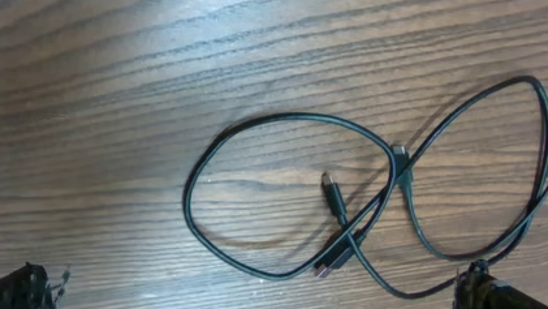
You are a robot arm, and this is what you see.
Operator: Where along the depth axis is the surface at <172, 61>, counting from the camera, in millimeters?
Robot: The depth is 254 mm.
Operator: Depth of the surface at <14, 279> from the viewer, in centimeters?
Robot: Around 8.2 cm.
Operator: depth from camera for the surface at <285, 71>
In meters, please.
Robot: Estimated at 0.275 m.
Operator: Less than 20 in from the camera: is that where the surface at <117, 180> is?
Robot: Yes
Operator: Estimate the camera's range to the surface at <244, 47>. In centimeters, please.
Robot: Roughly 26.4 cm.
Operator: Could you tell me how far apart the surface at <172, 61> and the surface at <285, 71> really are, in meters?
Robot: They're about 0.073 m apart.
